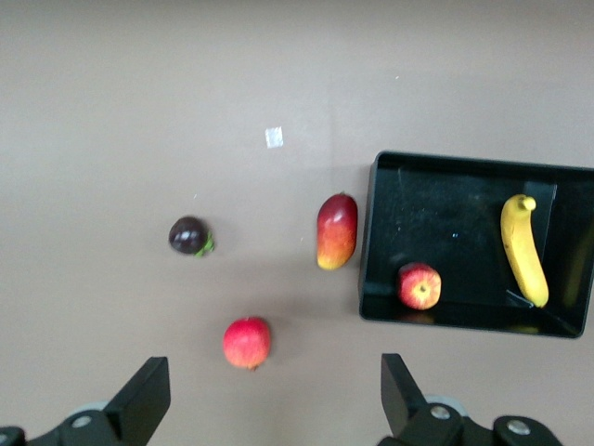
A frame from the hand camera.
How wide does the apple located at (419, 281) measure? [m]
0.061 metres
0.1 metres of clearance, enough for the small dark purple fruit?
yes
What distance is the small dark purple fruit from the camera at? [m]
0.550 metres
